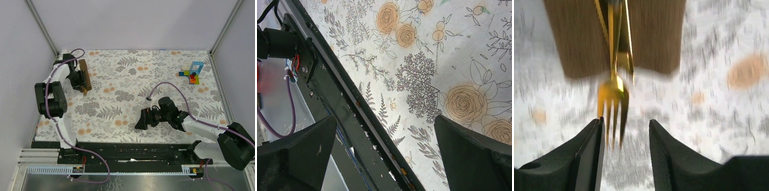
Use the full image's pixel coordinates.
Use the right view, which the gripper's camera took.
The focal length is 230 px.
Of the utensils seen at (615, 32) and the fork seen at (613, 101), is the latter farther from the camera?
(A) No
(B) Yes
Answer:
(B) Yes
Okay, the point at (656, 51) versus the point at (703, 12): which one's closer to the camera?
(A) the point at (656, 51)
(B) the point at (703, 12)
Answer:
(A) the point at (656, 51)
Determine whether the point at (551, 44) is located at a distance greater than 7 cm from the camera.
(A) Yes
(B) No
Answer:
(A) Yes
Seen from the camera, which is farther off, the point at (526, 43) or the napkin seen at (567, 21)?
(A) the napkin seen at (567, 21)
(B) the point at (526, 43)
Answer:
(B) the point at (526, 43)
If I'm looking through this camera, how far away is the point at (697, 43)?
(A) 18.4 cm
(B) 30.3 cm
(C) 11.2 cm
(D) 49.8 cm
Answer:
(A) 18.4 cm
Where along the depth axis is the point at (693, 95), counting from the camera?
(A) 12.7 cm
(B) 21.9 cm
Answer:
(B) 21.9 cm
